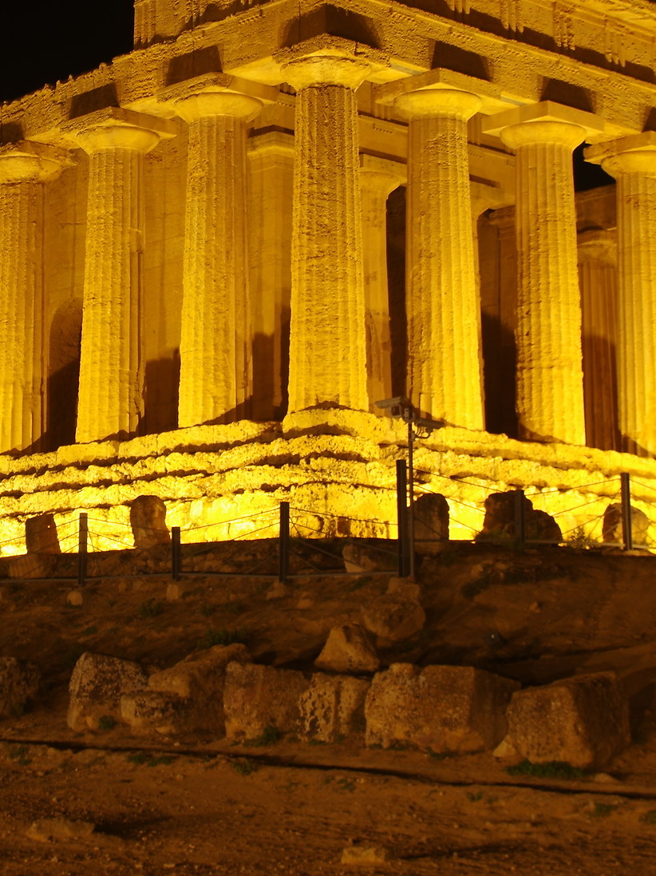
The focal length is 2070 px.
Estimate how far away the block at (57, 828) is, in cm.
1210.0
